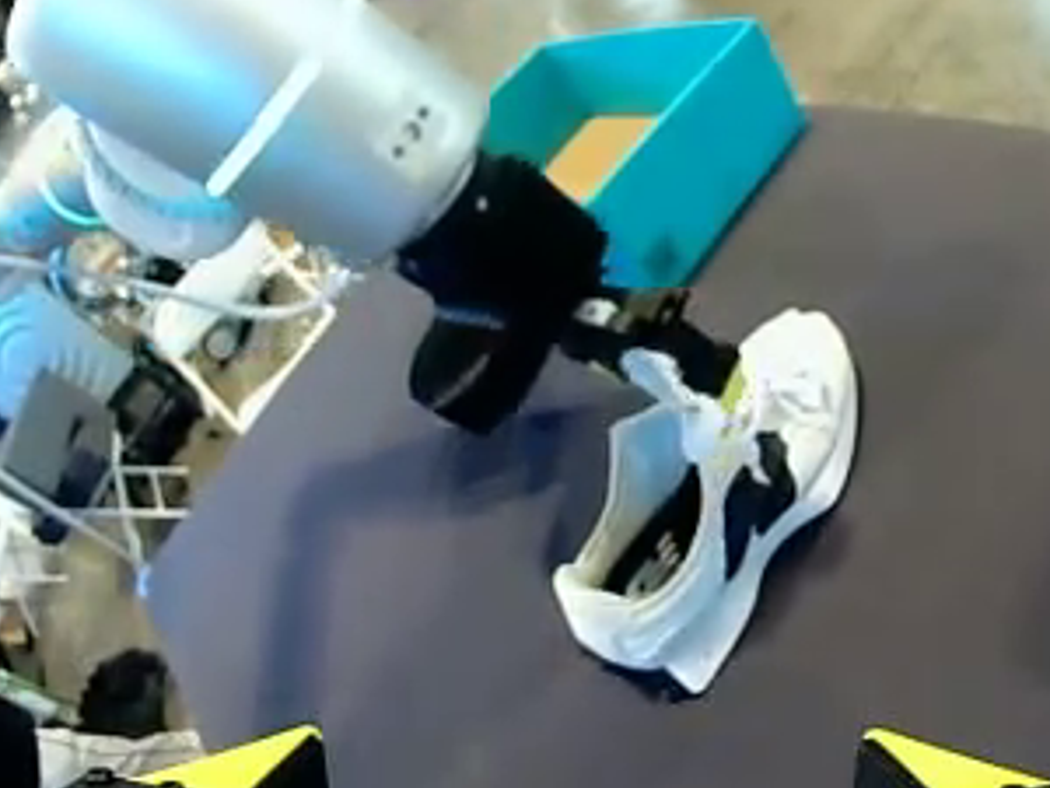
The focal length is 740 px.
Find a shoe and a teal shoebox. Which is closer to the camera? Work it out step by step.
Shoe: at (712, 488), depth ≈ 42.5 cm
Teal shoebox: at (659, 124), depth ≈ 59.1 cm
Comparison: 42.5 < 59.1
Closer to the camera: shoe
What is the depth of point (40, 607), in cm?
347.8
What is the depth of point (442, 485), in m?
0.712
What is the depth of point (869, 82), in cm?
198.0
